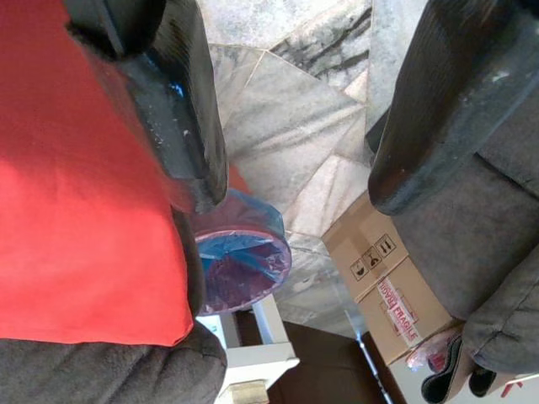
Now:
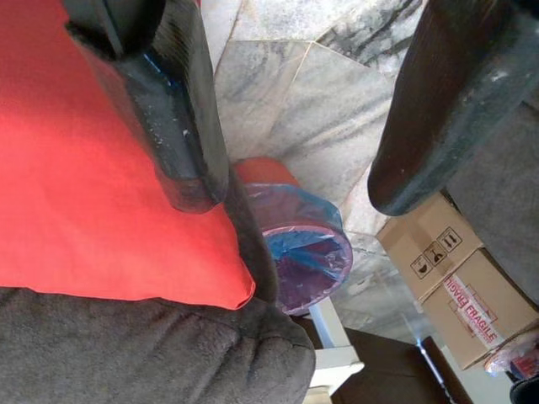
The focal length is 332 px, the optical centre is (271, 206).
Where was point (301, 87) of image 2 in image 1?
[253, 92]
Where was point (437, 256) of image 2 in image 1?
[373, 260]
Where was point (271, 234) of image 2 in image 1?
[212, 237]
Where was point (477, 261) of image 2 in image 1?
[407, 267]
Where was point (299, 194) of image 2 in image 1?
[242, 199]
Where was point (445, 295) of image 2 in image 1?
[378, 297]
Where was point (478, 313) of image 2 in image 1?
[404, 314]
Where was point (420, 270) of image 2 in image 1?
[358, 272]
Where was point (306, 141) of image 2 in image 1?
[257, 145]
